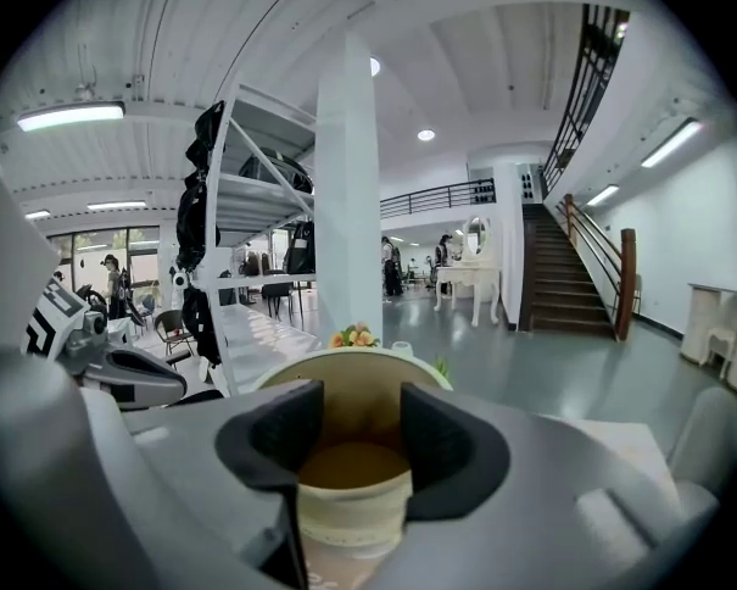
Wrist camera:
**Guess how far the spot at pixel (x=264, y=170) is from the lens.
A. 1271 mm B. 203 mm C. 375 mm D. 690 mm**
D

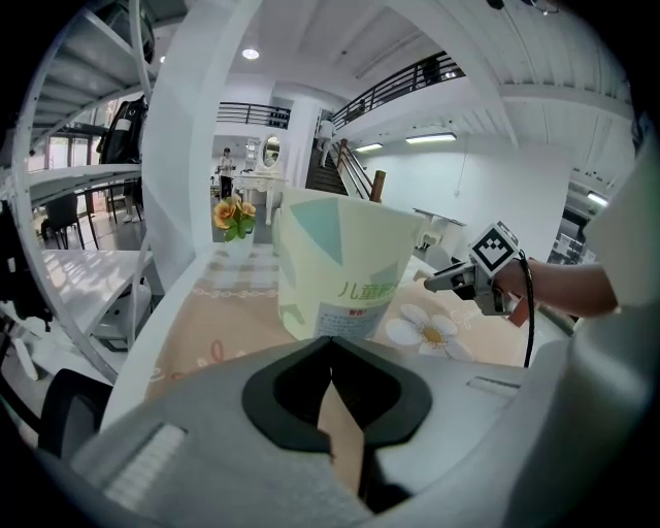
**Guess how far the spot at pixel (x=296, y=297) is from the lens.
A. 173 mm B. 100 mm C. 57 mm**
A

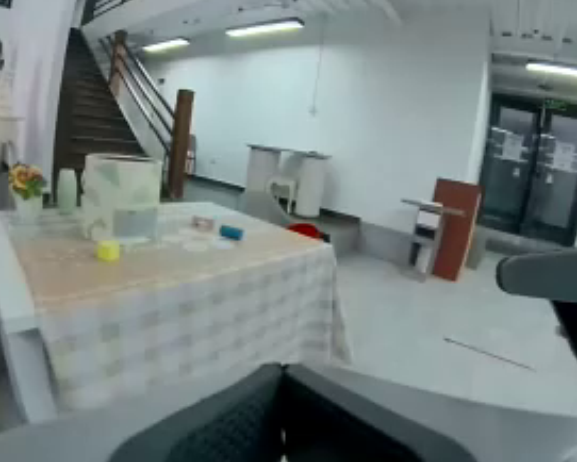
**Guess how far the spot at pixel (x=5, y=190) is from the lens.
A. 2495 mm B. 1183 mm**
A

